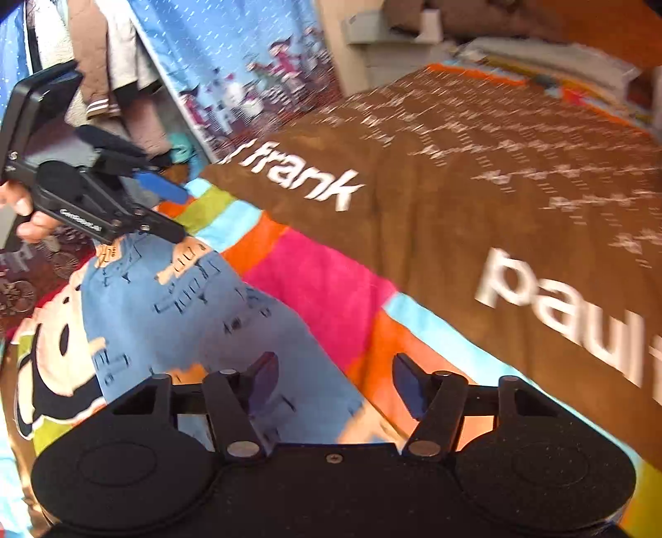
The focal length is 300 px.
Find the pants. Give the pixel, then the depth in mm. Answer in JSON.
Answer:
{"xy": [186, 314], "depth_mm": 253}

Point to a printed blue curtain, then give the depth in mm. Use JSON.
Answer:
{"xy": [231, 70], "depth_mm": 740}

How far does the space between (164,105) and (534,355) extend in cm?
114.6

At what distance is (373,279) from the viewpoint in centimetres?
27.2

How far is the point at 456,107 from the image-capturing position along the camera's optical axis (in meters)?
0.521

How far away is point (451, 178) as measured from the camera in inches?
14.03

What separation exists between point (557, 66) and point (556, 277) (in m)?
0.989

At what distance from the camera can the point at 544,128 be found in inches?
17.23

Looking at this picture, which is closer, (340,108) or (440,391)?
(440,391)

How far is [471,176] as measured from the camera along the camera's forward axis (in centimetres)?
35.4

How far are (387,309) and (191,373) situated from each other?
0.548 ft

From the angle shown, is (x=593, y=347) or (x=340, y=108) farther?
(x=340, y=108)

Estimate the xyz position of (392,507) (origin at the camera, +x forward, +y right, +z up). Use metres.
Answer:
(0.042, 0.010, -0.038)

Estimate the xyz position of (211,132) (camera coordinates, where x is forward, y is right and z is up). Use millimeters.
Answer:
(796, -371, 457)

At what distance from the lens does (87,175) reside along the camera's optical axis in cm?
16.8

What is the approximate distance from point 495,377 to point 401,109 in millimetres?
525

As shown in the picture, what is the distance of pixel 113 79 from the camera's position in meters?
0.492

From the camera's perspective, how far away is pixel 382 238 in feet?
0.997

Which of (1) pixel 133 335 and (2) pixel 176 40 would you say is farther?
(2) pixel 176 40
